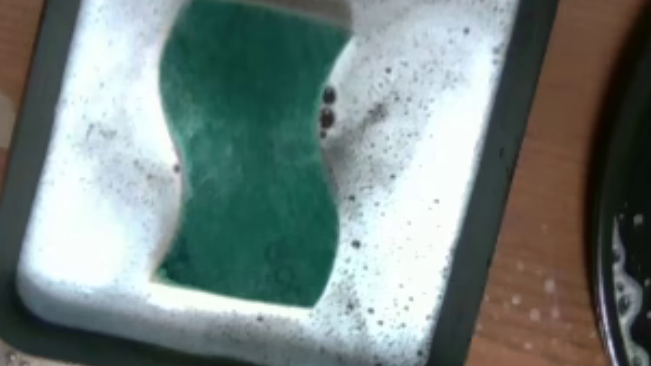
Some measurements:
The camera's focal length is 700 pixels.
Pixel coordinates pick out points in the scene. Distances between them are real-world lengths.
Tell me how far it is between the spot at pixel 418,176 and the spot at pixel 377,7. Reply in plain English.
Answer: The spot at pixel 418,176 and the spot at pixel 377,7 sit about 2.9 inches from each other.
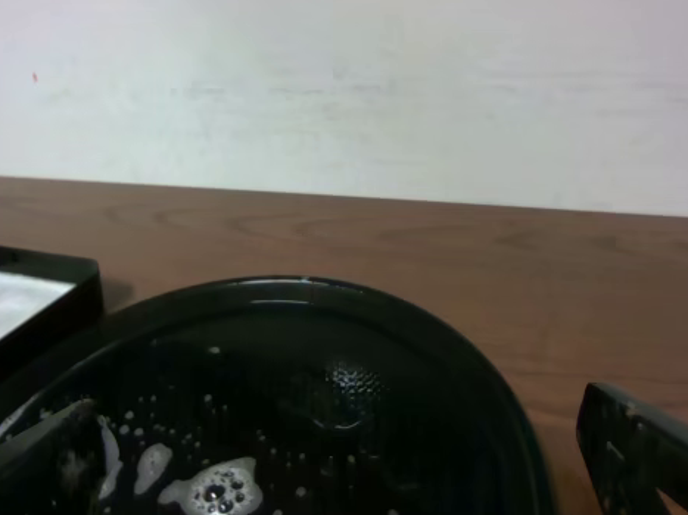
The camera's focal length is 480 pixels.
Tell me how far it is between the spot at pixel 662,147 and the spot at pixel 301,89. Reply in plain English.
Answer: The spot at pixel 662,147 and the spot at pixel 301,89 sit about 15.6 inches from each other.
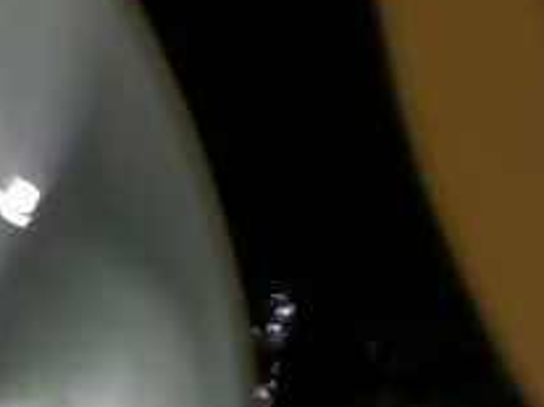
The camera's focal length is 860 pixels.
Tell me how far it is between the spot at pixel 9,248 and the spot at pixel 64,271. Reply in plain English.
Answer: The spot at pixel 9,248 and the spot at pixel 64,271 sit about 0.3 inches from each other.
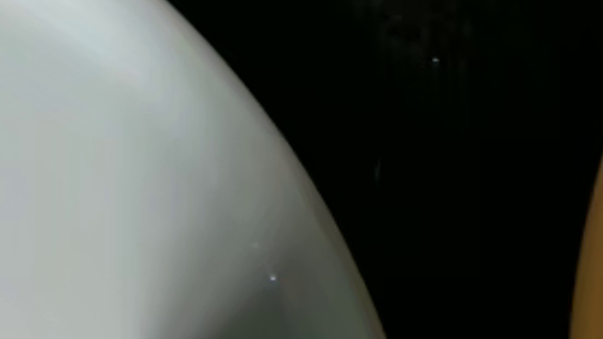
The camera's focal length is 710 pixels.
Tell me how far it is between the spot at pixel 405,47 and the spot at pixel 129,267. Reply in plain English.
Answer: The spot at pixel 405,47 and the spot at pixel 129,267 sit about 1.9 inches from each other.
